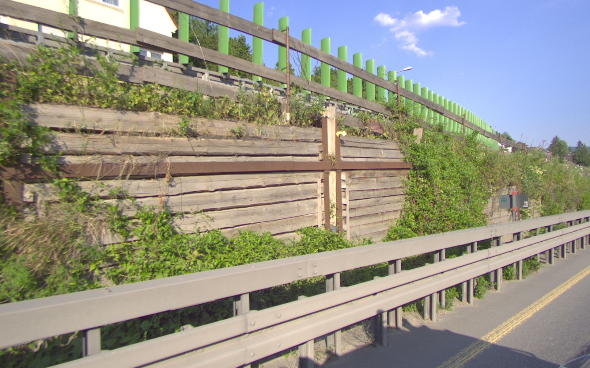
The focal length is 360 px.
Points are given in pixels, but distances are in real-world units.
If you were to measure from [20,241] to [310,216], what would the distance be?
297cm

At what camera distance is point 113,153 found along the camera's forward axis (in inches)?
117

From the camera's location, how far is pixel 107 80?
9.90ft

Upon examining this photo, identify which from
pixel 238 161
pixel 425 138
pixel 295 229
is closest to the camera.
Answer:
pixel 238 161

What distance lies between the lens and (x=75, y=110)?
278 centimetres

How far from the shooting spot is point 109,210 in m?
2.91

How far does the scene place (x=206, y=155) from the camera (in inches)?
138

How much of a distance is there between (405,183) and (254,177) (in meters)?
3.21

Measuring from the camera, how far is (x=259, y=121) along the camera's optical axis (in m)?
4.06

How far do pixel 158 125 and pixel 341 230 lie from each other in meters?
2.69

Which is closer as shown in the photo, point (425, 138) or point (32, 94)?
point (32, 94)

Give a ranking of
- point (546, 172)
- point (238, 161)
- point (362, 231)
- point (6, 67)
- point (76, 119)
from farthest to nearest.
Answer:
point (546, 172)
point (362, 231)
point (238, 161)
point (76, 119)
point (6, 67)

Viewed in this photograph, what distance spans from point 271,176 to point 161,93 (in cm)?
142

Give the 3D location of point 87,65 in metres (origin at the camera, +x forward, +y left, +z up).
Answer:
(2.79, 1.63, 0.90)

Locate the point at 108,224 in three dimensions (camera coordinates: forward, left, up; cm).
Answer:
(287, 151, -31)

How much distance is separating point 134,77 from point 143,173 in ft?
2.91

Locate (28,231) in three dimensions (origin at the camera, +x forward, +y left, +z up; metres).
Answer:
(2.41, 1.83, -0.31)

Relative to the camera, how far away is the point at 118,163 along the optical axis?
2.93m

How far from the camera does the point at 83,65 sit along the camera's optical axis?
2.94 metres

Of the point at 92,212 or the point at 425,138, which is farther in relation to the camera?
the point at 425,138

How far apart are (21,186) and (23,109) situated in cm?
52

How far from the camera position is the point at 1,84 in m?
2.43

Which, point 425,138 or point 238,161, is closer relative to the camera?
point 238,161
